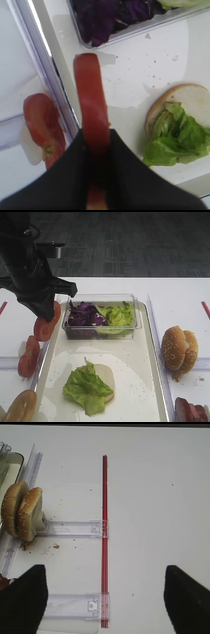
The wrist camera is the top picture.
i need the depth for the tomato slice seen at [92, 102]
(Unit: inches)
3.7 in
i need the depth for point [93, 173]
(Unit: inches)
4.1 in
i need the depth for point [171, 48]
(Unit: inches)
9.4 in
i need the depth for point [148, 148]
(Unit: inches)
9.5 in
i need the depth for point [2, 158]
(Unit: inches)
10.1 in
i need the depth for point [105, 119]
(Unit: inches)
3.9 in
